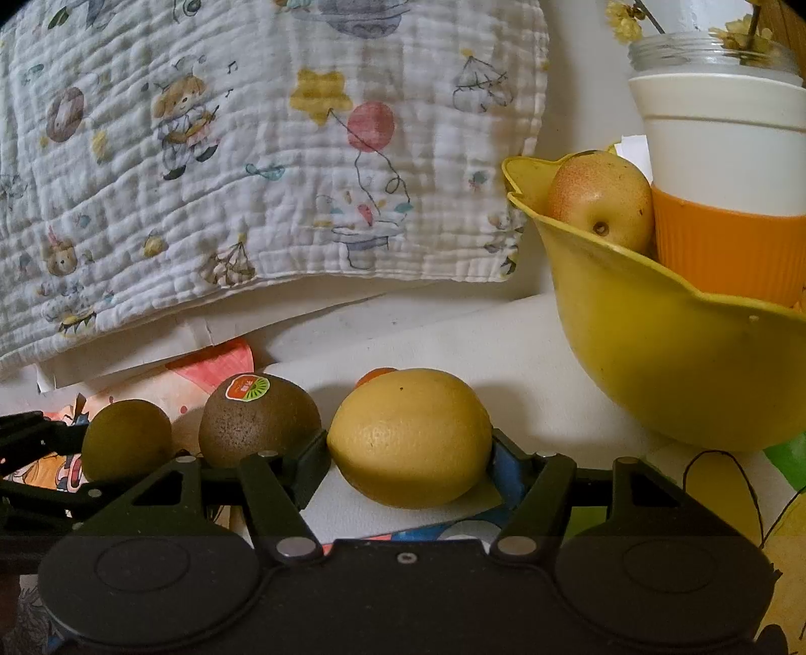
The physical width of the yellow lemon comes out to 5.7 centimeters.
Along the camera's viewing axis, the bowl is 10.5 centimeters out.
Of the yellow lemon and the pear, the one sitting further away is the pear.
